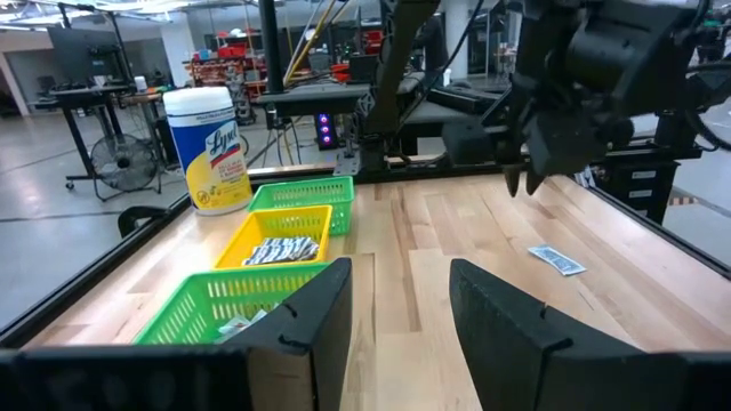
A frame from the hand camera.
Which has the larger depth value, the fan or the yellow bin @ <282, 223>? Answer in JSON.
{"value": "fan"}
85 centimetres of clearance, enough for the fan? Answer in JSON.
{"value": true}
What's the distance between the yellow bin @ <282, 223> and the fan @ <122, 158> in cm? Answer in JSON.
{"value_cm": 359}
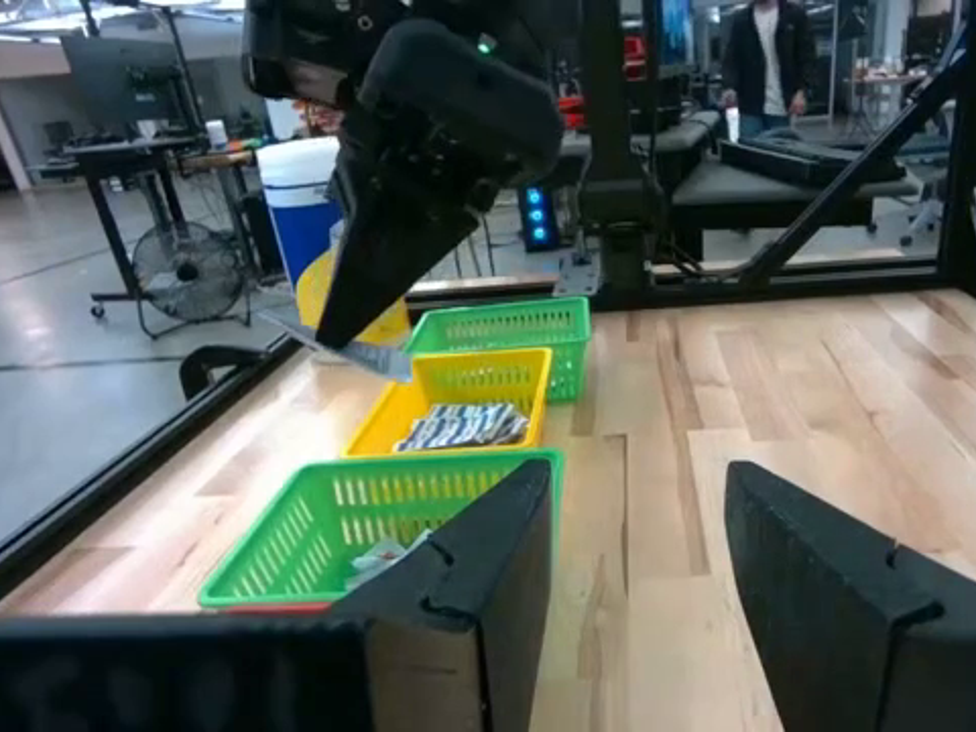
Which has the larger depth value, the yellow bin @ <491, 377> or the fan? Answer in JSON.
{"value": "fan"}
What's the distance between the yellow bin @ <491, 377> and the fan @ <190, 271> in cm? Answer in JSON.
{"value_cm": 360}
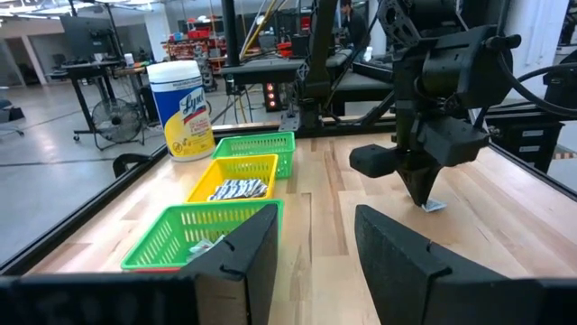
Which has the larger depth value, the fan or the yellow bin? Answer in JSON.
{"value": "fan"}
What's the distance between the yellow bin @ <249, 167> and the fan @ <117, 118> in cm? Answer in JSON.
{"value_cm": 360}
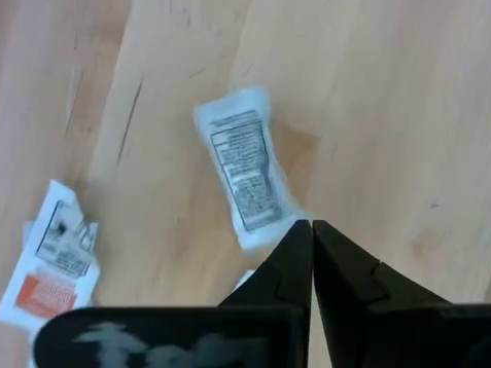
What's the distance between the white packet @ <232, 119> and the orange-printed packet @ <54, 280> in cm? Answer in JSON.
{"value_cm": 10}
